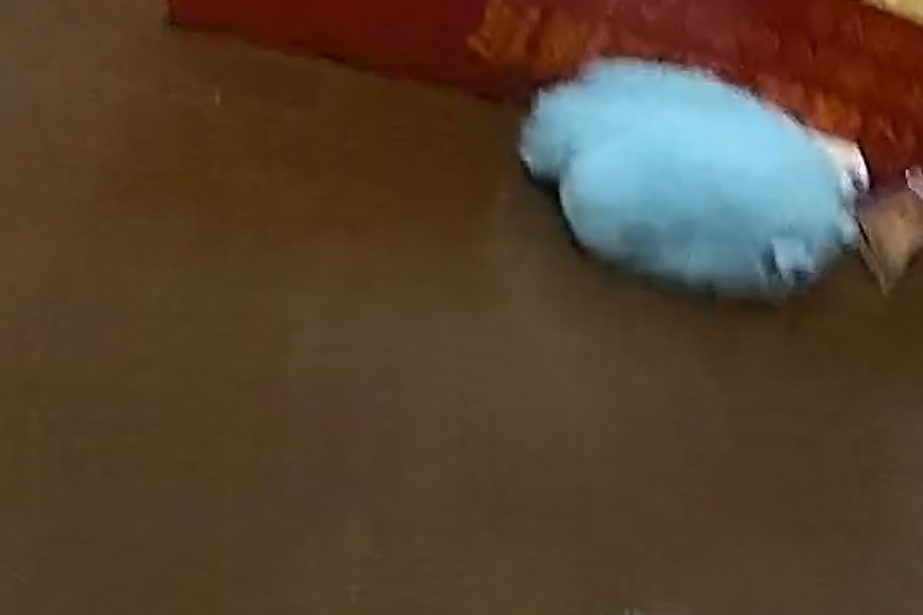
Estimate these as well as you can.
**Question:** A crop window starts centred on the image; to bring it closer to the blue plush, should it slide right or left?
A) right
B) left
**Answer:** A)

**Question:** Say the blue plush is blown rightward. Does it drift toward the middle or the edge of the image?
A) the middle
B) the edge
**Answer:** B)

